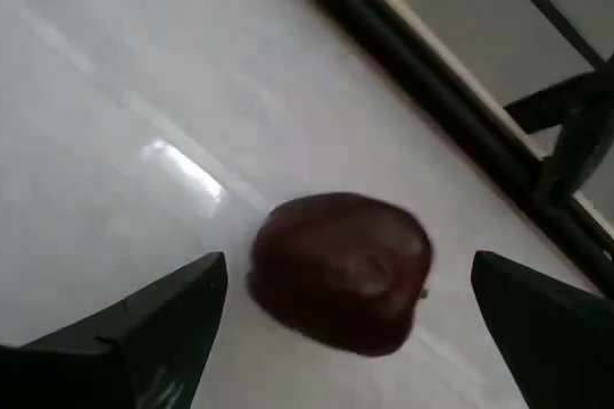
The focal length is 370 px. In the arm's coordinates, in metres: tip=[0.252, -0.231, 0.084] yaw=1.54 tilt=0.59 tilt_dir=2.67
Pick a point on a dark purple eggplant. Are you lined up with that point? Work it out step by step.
Dark purple eggplant: pixel (342, 250)
Spot straight below the gripper: (306, 268)
Error right in the picture: about 0.015 m
Error up in the picture: about 0.007 m
Picture right, in the arm's axes = (cos(yaw), sin(yaw)) = (cos(1.54), sin(1.54)) = (0.031, 1.000)
Picture up, in the arm's axes = (-sin(yaw), cos(yaw)) = (-1.000, 0.031)
Move = error right * picture right + error up * picture up = 0.015 * (0.031, 1.000) + 0.007 * (-1.000, 0.031) = (-0.007, 0.015) m
New position = tip + move = (0.252, -0.231) + (-0.007, 0.015) = (0.245, -0.216) m
Length of the move = sqrt((-0.007)^2 + 0.015^2) = 0.017 m
Lined up (within 0.02 m)? 0.017 < 0.02, so yes
